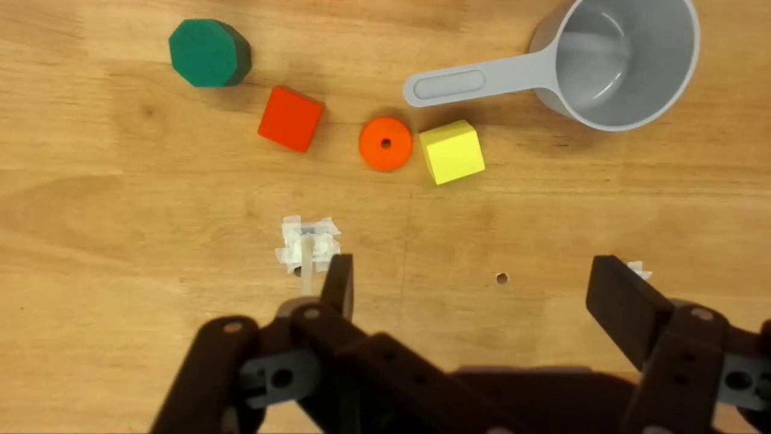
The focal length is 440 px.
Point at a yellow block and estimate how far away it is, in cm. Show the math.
Pixel: (452, 152)
Edge pixels: (425, 160), (479, 142)
Apparent size = sqrt((479 - 425)^2 + (160 - 142)^2) = 57 px
Actual size ≈ 3.7 cm
Depth = focal length * actual size / apparent size = 440 * 3.7 / 57 = 28.6 cm
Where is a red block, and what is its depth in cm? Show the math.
Pixel: (290, 119)
Edge pixels: (264, 109), (316, 129)
Apparent size = sqrt((316 - 264)^2 + (129 - 109)^2) = 56 px
Actual size ≈ 3.3 cm
Depth = focal length * actual size / apparent size = 440 * 3.3 / 56 = 25.9 cm
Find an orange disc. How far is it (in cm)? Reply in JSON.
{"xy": [387, 145], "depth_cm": 30.9}
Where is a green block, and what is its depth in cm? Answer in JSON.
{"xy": [205, 52], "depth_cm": 25.1}
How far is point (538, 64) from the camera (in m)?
0.247
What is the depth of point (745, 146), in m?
0.335
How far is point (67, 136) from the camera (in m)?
0.294
